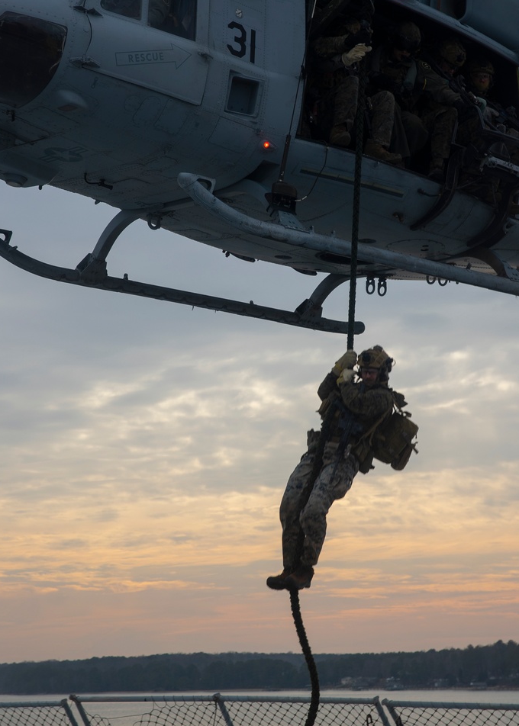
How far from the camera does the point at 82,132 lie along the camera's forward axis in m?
10.4

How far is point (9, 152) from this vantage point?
10835 millimetres

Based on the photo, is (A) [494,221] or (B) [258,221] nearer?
(B) [258,221]

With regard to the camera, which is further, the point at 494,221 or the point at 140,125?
the point at 494,221

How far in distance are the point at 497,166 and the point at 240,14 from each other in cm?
343

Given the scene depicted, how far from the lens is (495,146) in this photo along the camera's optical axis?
1259cm

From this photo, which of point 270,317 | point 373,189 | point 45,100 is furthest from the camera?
point 270,317

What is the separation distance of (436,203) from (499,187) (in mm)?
1024

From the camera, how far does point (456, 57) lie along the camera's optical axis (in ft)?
42.2

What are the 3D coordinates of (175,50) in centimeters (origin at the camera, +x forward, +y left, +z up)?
(1055, 80, 296)

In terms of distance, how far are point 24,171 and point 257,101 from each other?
94.9 inches

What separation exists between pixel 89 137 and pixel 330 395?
12.6 ft

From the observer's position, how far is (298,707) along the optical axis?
43.1 ft

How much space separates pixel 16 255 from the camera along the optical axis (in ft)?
41.6

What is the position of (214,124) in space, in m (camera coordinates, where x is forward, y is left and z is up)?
(10.89, 0.44, 2.33)

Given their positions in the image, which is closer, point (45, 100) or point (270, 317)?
point (45, 100)

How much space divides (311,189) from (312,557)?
492 cm

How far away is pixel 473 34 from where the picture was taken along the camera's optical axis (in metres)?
12.9

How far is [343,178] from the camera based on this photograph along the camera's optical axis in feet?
38.4

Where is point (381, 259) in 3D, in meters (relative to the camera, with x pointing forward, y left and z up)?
(11.30, -1.24, 1.05)

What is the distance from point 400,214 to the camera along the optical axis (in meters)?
12.4

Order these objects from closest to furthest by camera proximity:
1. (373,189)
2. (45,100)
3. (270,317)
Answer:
(45,100) < (373,189) < (270,317)

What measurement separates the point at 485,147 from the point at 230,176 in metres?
3.11
